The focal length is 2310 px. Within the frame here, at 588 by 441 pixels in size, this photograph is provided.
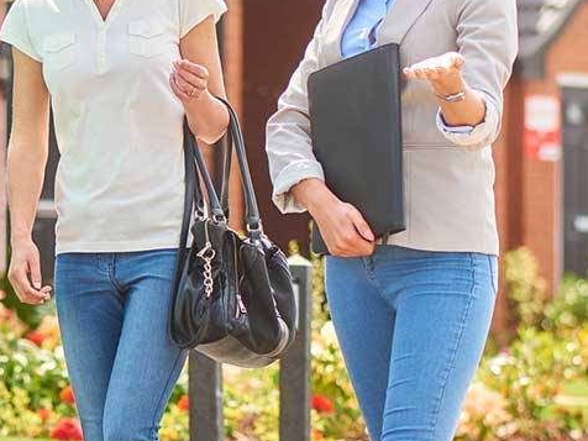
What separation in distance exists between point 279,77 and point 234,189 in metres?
3.60

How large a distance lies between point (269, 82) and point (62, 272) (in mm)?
17876

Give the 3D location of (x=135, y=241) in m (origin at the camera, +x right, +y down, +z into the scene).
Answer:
(-0.38, 0.05, 5.60)

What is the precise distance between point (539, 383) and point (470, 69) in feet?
27.1

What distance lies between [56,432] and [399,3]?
6.06 metres

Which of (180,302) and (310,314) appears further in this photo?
(310,314)

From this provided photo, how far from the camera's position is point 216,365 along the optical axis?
25.9 ft

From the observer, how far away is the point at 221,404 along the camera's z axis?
7.89 m

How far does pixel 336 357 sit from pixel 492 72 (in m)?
6.99

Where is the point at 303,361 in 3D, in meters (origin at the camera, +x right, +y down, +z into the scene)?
(0.03, 0.53, 8.66)

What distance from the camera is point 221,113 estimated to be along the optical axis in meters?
5.64

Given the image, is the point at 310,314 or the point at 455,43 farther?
the point at 310,314

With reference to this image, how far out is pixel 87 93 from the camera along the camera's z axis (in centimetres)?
567

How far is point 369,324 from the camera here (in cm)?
554

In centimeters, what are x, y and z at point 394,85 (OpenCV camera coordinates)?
(23, -31, 527)

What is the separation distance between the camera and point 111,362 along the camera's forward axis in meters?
5.72

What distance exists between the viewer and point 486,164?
17.9 ft

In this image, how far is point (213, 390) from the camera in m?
7.89

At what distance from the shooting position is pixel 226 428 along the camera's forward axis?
39.0ft

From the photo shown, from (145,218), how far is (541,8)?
19857mm
